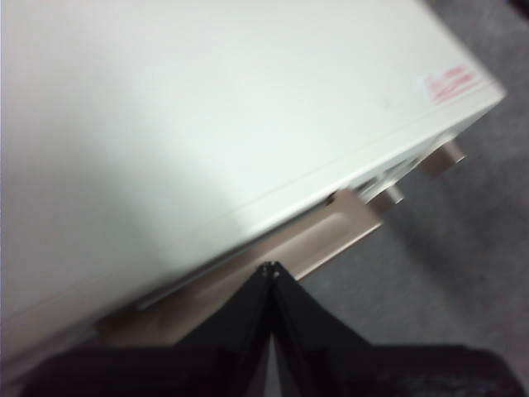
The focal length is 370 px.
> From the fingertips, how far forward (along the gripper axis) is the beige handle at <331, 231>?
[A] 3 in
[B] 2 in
[B] 2 in
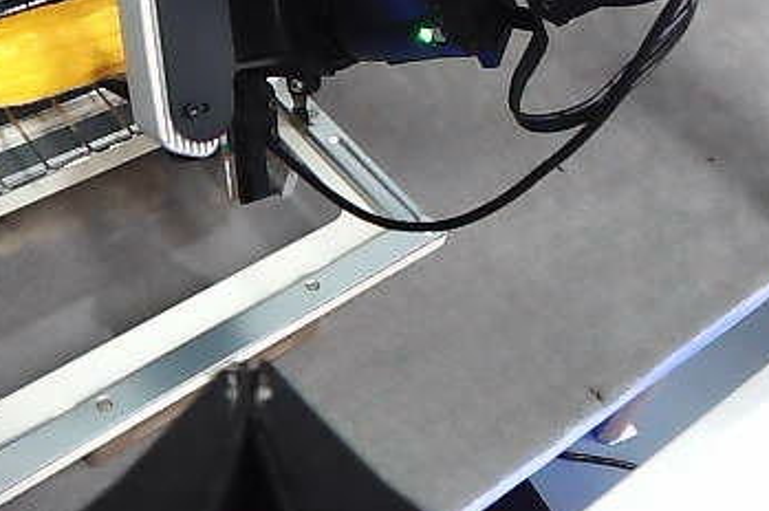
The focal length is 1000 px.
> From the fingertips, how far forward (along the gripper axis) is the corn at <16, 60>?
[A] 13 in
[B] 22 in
[A] 13 in
